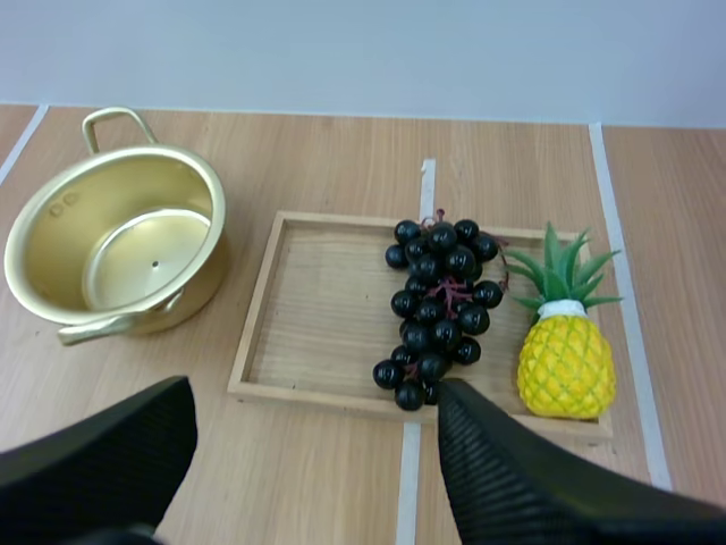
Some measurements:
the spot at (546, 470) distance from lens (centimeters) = 6.7
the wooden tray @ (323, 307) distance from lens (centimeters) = 35.7
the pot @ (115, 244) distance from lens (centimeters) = 39.6
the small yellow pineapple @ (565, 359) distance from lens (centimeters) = 26.7
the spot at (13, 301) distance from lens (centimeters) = 38.7
